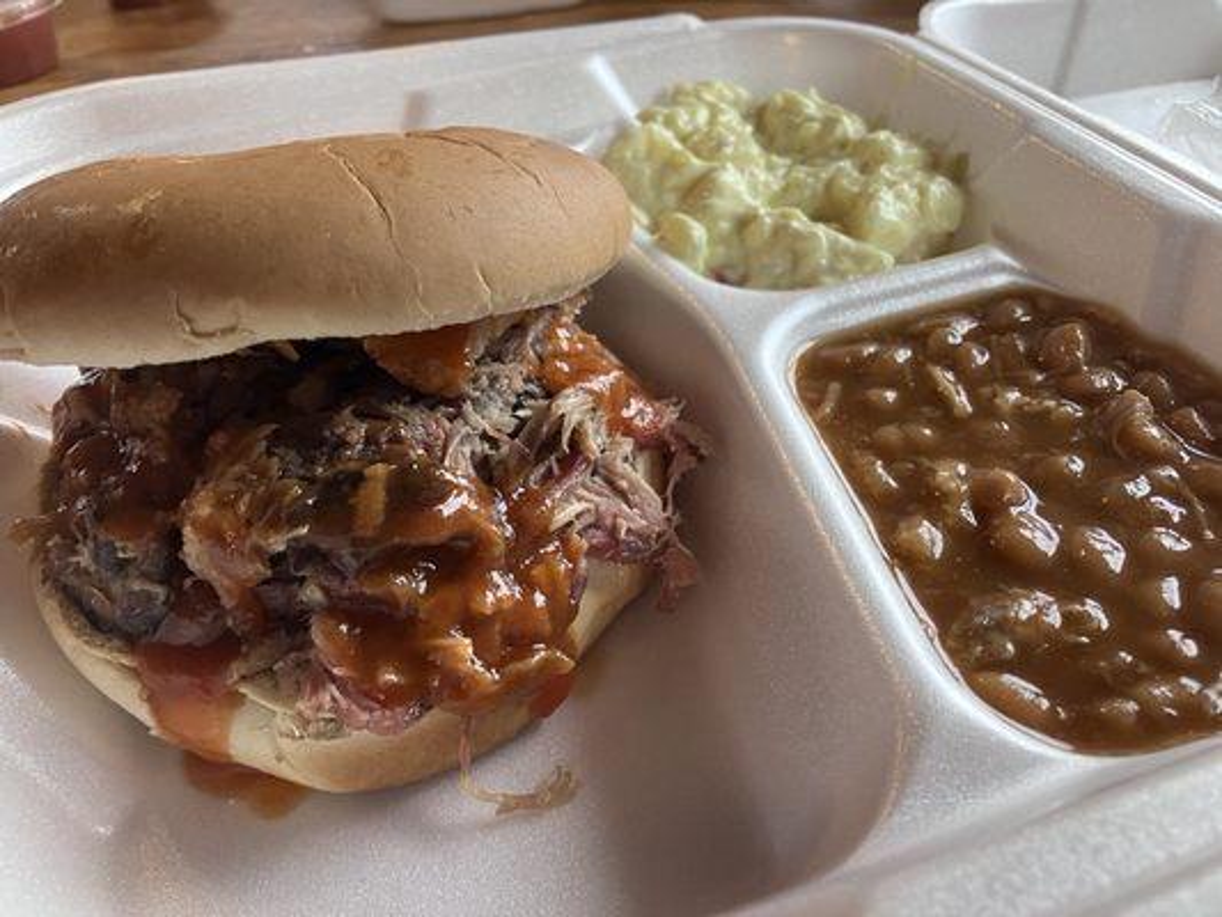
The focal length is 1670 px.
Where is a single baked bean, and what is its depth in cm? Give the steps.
Location: (1016, 698)
Endpoints: (970, 675), (1060, 718)
Size in the image = sqrt((1060 - 970)**2 + (718 - 675)**2) = 100 px
Physical size ~ 1.5 cm
Depth = focal length * physical size / size in the image = 1670 * 1.5 / 100 = 25.1 cm
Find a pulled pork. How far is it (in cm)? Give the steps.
Location: (367, 510)
Endpoints: (37, 528), (670, 491)
Size in the image = sqrt((670 - 37)**2 + (528 - 491)**2) = 634 px
Physical size ~ 10.6 cm
Depth = focal length * physical size / size in the image = 1670 * 10.6 / 634 = 27.9 cm
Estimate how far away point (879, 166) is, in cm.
36.8
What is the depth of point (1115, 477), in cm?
28.7
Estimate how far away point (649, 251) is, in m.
0.345
